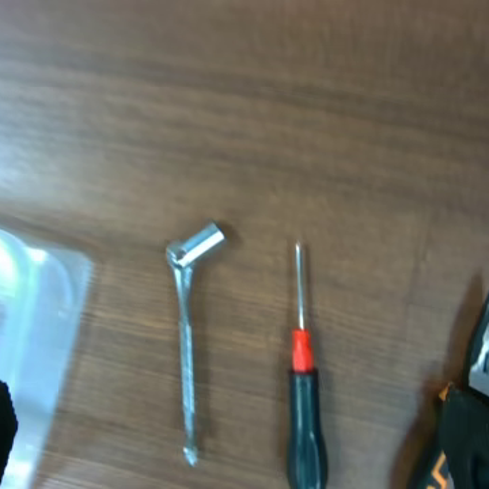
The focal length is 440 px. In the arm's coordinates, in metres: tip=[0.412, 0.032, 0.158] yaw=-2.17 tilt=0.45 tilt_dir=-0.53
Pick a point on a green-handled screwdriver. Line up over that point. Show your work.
Green-handled screwdriver: at (306, 453)
Spot straight below the gripper: (239, 308)
Error right in the image: about 0.038 m
Error up in the image: about -0.078 m
Image right, in the arm's axes = (cos(yaw), sin(yaw)) = (cos(-2.17), sin(-2.17)) = (-0.564, -0.826)
Image up, in the arm's axes = (-sin(yaw), cos(yaw)) = (0.826, -0.564)
Move = error right * image right + error up * image up = 0.038 * (-0.564, -0.826) + (-0.078) * (0.826, -0.564) = (-0.086, 0.013) m
Goal = tip + move = (0.412, 0.032) + (-0.086, 0.013) = (0.326, 0.045) m
Length of the move = sqrt((-0.086)^2 + 0.013^2) = 0.087 m
Lined up before moving (within 0.02 m)? 0.087 >= 0.02, so no
